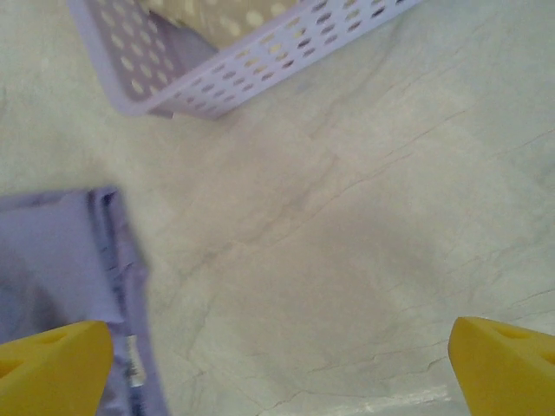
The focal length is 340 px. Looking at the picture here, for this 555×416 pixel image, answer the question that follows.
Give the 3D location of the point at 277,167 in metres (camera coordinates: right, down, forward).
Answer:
(0.003, -0.029, 0.242)

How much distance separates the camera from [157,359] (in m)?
0.286

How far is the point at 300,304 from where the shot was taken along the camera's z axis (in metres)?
0.245

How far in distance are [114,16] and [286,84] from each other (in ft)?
0.375

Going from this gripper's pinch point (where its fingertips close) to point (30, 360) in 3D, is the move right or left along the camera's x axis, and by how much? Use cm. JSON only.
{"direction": "left", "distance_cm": 5.1}

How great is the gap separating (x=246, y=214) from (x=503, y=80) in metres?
0.182

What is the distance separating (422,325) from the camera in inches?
8.72

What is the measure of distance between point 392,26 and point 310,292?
18.4 cm

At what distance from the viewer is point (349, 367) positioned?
9.38 inches

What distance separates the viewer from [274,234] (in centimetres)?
24.7

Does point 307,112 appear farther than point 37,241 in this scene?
No

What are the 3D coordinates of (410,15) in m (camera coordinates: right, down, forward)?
(0.085, -0.121, 0.210)

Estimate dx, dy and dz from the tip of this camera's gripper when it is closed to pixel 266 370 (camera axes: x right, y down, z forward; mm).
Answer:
(-7, 87, 164)

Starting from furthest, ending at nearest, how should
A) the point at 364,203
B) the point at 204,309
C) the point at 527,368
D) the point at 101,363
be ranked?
the point at 204,309 > the point at 364,203 > the point at 101,363 > the point at 527,368

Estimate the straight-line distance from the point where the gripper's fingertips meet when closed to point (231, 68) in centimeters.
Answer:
14.4

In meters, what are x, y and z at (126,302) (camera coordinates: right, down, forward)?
(-0.125, 0.079, 0.289)

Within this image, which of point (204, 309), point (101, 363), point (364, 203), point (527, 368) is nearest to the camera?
point (527, 368)

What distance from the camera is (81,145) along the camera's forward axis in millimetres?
293

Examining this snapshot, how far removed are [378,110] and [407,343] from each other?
15.5cm

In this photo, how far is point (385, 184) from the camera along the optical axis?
222 millimetres

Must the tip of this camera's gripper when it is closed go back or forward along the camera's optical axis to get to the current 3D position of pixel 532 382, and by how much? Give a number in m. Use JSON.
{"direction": "back", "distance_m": 0.028}

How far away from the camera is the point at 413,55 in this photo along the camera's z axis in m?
0.211

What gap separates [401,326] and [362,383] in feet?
0.166

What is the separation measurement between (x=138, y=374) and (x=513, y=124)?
336 mm

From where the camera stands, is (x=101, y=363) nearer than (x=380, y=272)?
Yes

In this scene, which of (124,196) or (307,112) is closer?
(307,112)

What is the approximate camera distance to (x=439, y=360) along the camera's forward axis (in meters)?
0.220
